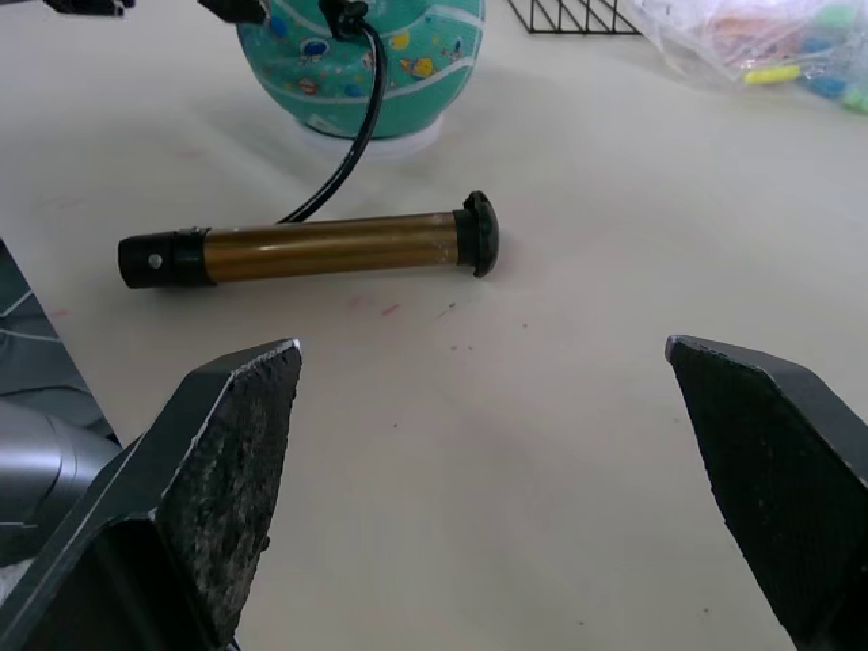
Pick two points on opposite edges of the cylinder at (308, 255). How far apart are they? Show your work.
Actual size: about 19.0 cm
Edges: (125, 279), (496, 231)
Size in pixels = sqrt((496 - 125)^2 + (279 - 231)^2) = 374 px
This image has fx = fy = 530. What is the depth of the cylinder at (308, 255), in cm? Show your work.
Distance from the camera = focal length * actual size / size in pixels = 530 * 19.0 / 374 = 26.9 cm
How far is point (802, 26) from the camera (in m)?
0.502
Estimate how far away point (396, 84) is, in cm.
32.5
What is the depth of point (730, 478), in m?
0.082
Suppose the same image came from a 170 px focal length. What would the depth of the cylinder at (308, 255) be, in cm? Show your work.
Distance from the camera = focal length * actual size / size in pixels = 170 * 19.0 / 374 = 8.6 cm
